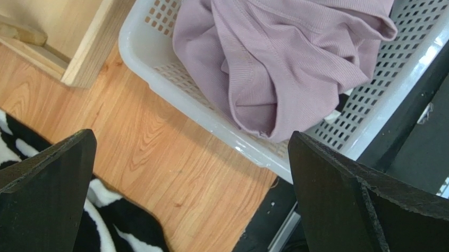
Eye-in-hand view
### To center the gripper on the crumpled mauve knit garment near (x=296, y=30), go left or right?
right

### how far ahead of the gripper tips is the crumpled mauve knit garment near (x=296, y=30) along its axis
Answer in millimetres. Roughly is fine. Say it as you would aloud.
one hundred sixty-seven millimetres

